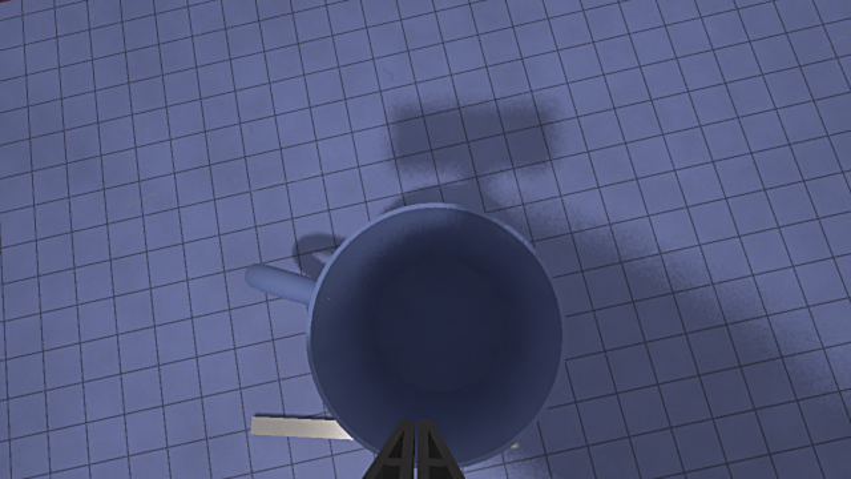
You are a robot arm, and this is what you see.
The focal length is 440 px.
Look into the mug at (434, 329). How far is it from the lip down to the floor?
8.9 cm
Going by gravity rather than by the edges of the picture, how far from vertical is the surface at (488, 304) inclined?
90°
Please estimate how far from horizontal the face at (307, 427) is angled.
0°
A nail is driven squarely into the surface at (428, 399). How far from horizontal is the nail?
6°
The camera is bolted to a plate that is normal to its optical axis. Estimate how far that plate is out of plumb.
80°
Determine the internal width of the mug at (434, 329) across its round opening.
8.0 cm
